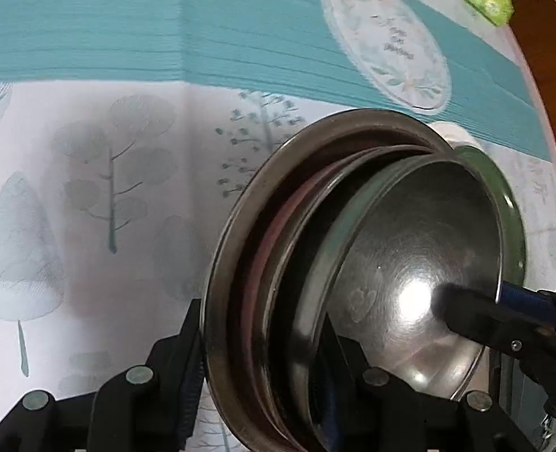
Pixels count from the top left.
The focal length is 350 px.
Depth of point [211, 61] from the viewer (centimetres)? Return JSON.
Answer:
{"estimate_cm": 23.8}
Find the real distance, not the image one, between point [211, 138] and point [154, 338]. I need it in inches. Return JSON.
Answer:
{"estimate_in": 5.3}
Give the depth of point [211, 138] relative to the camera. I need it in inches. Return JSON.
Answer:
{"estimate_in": 9.0}
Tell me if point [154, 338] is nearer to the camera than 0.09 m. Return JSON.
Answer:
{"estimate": false}
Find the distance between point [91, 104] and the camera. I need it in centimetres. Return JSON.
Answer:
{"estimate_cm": 19.2}
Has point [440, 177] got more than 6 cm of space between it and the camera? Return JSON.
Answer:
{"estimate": true}
